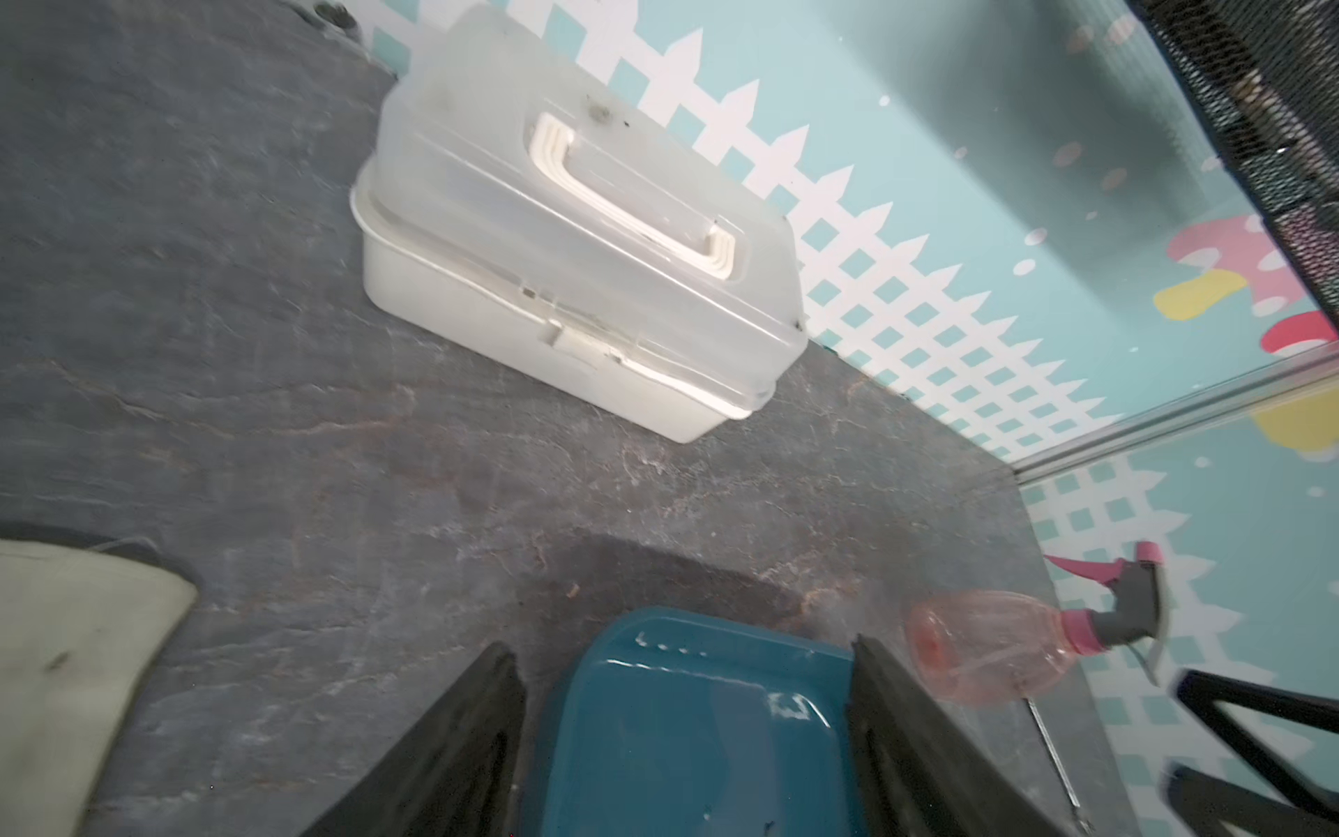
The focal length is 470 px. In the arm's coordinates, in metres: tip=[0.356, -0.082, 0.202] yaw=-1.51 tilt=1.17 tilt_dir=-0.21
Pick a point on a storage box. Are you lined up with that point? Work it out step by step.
Storage box: pixel (565, 242)
Where the gripper would land if it went straight down: (464, 723)
Offset right in the image ≈ -0.025 m, ignoring height (the point only appears right of the landing spot because of the viewpoint)
Offset up in the image ≈ 0.188 m
Image right, in the arm's axes = (cos(yaw), sin(yaw)) = (cos(-1.51), sin(-1.51)) = (0.061, -0.998)
Image up, in the arm's axes = (-sin(yaw), cos(yaw)) = (0.998, 0.061)
Move = offset right × image right + offset up × image up = -0.025 × (0.061, -0.998) + 0.188 × (0.998, 0.061) = (0.186, 0.036) m
New position = tip + move = (0.356, -0.082) + (0.186, 0.036) = (0.542, -0.046) m
Length of the move = √(0.186² + 0.036²) = 0.189 m
Lined up (within 0.02 m)? 0.189 ≥ 0.02, so no
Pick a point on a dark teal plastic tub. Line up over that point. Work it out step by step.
Dark teal plastic tub: pixel (694, 719)
Where the gripper would land if it went straight down: (464, 723)
Offset right in the image ≈ 0.132 m
Offset up in the image ≈ 0.006 m
Image right, in the arm's axes = (cos(yaw), sin(yaw)) = (cos(-1.51), sin(-1.51)) = (0.061, -0.998)
Image up, in the arm's axes = (-sin(yaw), cos(yaw)) = (0.998, 0.061)
Move = offset right × image right + offset up × image up = 0.132 × (0.061, -0.998) + 0.006 × (0.998, 0.061) = (0.014, -0.131) m
New position = tip + move = (0.356, -0.082) + (0.014, -0.131) = (0.370, -0.213) m
Length of the move = √(0.014² + (-0.131)²) = 0.132 m
Lined up already (within 0.02 m)? 0.132 ≥ 0.02, so no
